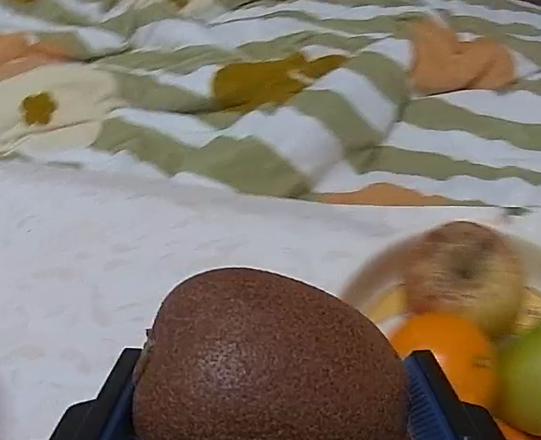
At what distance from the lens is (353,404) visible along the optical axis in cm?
8.8

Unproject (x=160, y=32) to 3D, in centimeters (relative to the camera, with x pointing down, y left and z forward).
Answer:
(-36.1, 21.1, 86.3)

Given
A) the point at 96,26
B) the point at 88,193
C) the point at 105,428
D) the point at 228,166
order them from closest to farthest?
the point at 105,428 < the point at 88,193 < the point at 228,166 < the point at 96,26

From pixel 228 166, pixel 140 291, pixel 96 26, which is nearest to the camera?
pixel 140 291

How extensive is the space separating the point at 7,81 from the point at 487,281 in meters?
0.85

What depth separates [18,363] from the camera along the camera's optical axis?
0.28 meters

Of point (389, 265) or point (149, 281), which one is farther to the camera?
point (149, 281)

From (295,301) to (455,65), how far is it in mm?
786

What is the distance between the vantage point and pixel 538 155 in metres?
0.64

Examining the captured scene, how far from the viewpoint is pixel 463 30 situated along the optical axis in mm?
886

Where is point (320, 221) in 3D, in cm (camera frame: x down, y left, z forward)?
(0.1, -3.6, 34.7)

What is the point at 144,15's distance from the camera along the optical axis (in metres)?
0.89

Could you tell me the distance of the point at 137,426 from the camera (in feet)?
0.30

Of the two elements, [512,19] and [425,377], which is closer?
[425,377]

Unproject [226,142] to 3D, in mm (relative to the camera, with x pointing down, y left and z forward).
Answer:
(-94, 54, 583)

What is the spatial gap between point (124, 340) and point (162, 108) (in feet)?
1.73

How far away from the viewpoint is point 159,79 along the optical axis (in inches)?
30.40

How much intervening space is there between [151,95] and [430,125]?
443 mm

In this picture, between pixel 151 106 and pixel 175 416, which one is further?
pixel 151 106

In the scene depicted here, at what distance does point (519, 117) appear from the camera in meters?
0.70

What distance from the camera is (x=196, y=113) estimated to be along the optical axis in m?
0.74

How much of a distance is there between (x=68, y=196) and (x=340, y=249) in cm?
22.1

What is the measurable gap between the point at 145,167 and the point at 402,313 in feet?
1.50
